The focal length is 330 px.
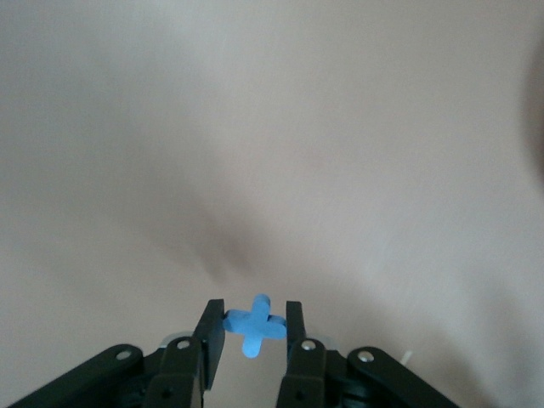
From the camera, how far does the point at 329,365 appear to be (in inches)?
4.42

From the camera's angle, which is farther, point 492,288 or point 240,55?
point 492,288

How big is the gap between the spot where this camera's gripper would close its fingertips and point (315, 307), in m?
0.071

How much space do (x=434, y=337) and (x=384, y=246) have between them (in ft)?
0.249

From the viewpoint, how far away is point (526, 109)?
0.706ft

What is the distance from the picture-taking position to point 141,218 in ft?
0.696

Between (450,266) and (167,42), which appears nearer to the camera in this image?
(167,42)

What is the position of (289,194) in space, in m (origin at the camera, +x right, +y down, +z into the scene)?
(0.010, -0.009, 0.215)

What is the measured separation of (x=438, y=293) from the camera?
0.744 feet

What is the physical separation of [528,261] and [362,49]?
18.4 centimetres

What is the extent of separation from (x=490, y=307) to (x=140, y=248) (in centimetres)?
24.3

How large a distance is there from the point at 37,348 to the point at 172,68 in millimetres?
204

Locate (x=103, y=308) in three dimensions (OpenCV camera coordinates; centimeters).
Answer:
(-11.4, 6.7, 21.7)

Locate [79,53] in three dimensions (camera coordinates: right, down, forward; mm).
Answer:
(-119, -94, 199)

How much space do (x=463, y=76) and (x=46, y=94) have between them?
26.4cm

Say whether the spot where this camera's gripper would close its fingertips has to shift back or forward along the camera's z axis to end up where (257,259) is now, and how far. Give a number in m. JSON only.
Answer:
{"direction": "forward", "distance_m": 0.054}

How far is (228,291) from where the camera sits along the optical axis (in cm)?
22.0

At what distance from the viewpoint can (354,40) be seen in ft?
0.675

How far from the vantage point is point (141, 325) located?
0.220 m

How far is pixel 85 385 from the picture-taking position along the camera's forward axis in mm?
94

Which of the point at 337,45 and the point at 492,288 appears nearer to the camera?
the point at 337,45

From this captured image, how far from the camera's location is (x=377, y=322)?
22.7cm

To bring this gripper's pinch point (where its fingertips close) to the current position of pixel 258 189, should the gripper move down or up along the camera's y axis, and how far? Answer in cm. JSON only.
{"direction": "up", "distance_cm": 7.4}

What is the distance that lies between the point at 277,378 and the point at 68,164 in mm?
199

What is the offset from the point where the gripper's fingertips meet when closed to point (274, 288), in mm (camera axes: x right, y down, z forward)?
(10, -8, 57)
